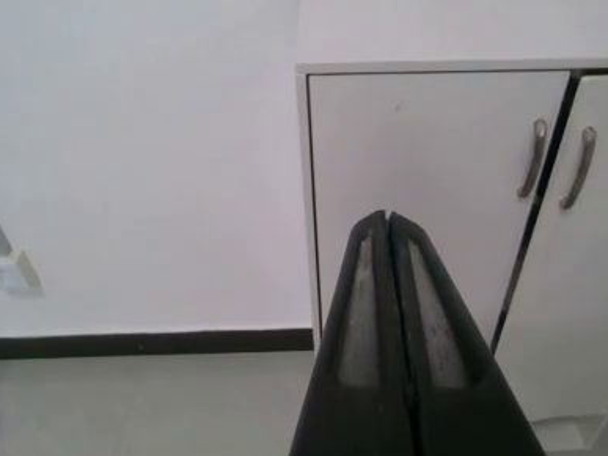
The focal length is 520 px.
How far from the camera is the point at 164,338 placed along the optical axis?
110.4 centimetres

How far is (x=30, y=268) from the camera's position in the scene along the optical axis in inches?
38.89

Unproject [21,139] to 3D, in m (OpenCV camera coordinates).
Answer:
(-0.426, -0.133, 0.823)

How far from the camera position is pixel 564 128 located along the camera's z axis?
491 millimetres

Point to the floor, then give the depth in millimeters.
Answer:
[128, 434], 1011 millimeters

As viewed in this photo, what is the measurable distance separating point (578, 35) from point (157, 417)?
3.155ft

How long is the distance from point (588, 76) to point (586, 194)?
138mm

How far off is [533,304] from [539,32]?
1.118ft

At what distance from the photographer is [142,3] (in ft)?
2.29

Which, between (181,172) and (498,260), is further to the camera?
(181,172)

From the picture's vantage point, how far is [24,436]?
3.364 ft

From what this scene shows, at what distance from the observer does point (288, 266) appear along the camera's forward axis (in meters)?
0.98

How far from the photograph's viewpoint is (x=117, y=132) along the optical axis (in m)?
0.81

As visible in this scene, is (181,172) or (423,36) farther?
(181,172)

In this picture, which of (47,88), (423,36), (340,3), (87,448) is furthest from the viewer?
(87,448)

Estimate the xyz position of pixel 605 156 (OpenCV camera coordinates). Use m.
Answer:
(0.311, -0.074, 0.509)

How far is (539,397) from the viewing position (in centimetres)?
79.8

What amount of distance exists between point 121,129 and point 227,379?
0.55 meters
